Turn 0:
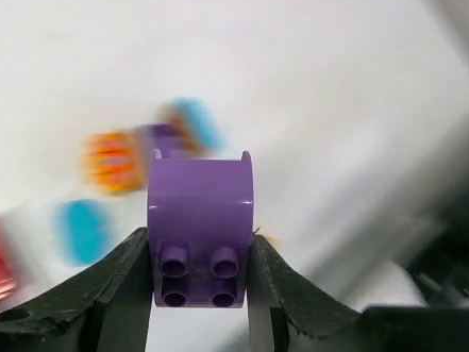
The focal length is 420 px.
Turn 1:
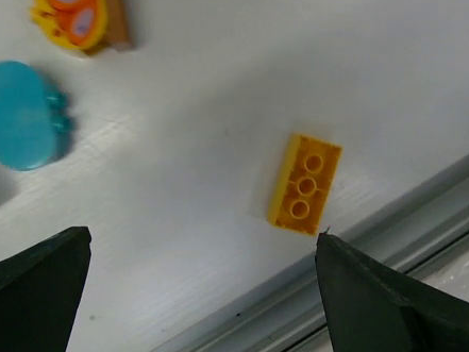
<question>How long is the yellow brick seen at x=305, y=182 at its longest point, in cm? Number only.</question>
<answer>6.3</answer>
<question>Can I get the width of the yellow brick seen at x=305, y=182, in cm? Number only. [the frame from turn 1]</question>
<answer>3.6</answer>
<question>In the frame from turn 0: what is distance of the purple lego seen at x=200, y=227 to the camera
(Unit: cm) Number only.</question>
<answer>13.1</answer>
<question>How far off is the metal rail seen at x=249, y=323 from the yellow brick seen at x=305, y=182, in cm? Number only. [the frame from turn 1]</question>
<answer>11.7</answer>
